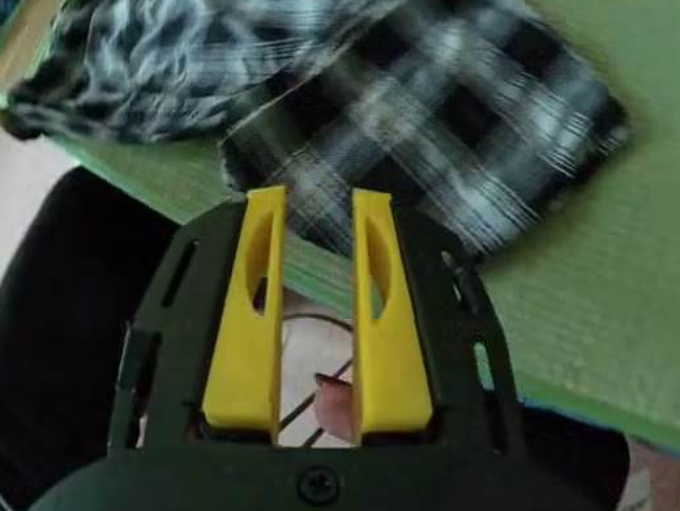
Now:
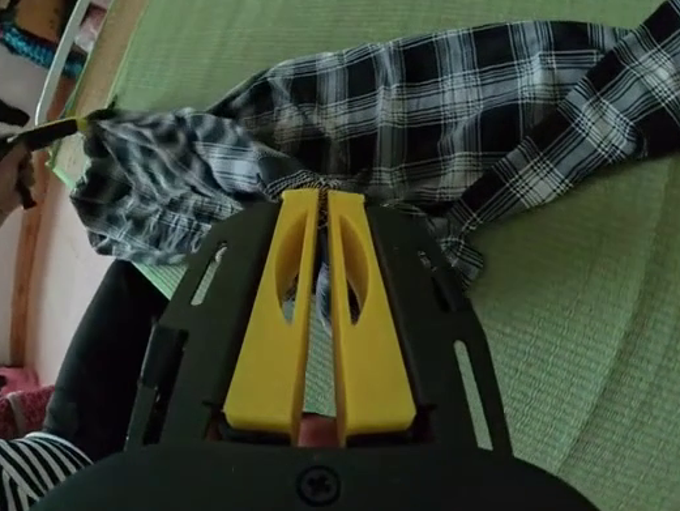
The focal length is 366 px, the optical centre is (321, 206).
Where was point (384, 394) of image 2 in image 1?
moved
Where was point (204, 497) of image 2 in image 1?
on the gripper
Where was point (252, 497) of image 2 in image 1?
on the gripper
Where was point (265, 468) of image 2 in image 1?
on the gripper
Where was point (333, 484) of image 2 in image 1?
on the gripper
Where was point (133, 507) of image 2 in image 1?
on the gripper
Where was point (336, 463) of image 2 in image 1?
on the gripper
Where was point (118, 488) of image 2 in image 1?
on the gripper
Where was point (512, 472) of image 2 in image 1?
on the gripper
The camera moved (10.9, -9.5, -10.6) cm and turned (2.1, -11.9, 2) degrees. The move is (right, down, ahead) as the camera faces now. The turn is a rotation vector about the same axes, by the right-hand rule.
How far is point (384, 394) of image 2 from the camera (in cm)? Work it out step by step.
In image 1: it moved, so can't triangulate
Estimated depth ≈ 6.4 cm
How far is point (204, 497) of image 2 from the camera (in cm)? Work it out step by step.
In image 1: it moves with the camera, so can't triangulate
Estimated depth ≈ 4.2 cm
